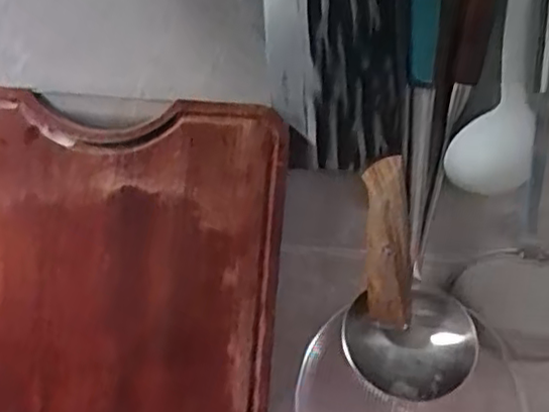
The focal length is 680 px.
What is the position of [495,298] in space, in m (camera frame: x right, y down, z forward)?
(0.168, 0.070, 0.533)

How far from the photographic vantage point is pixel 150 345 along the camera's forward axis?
1.586ft

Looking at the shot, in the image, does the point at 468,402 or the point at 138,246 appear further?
the point at 468,402

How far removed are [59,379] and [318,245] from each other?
0.706 feet

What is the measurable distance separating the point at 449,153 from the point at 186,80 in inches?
7.74

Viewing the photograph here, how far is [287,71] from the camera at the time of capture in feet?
1.606

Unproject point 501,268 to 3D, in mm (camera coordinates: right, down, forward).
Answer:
(168, 46, 519)

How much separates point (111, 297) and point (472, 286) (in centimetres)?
27.3

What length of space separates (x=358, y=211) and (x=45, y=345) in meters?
0.247

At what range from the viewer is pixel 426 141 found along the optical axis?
1.574ft

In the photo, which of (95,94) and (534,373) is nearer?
(95,94)

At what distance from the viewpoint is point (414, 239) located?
19.73 inches

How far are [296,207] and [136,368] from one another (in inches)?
6.57

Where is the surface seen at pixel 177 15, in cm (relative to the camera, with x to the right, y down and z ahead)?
(-6.7, -13.2, 46.0)

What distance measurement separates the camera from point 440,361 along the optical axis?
505 mm

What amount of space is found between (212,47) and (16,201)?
0.177 m

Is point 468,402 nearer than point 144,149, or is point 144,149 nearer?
point 144,149

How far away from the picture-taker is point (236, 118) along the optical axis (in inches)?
18.41

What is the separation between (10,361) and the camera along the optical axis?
0.477 m

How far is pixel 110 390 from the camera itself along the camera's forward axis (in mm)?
491

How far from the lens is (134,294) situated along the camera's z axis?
475 millimetres
